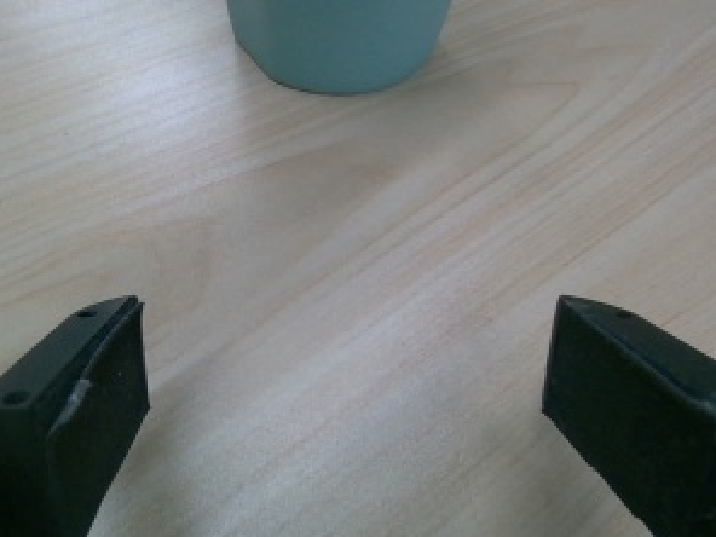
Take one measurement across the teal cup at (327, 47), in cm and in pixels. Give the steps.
Real size ≈ 6.2 cm
Endpoints: (243, 47), (434, 47)
Apparent size = 434 − 243 = 191 px
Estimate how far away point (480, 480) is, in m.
0.107
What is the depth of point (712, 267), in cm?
13.7
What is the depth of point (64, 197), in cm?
14.4
